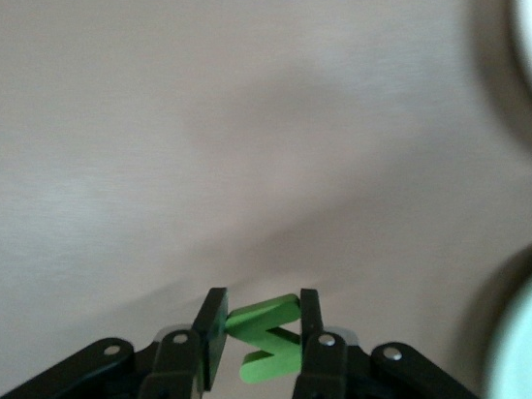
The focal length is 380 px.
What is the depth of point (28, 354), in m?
0.189
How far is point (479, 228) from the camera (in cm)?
21.7
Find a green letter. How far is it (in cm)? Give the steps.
Location: (268, 331)
Endpoints: (258, 303), (279, 376)
Size in pixels = sqrt((279 - 258)^2 + (376 - 303)^2) = 76 px
Actual size: about 3.2 cm
Depth = focal length * actual size / size in pixels = 380 * 3.2 / 76 = 16.0 cm
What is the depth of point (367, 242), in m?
0.208
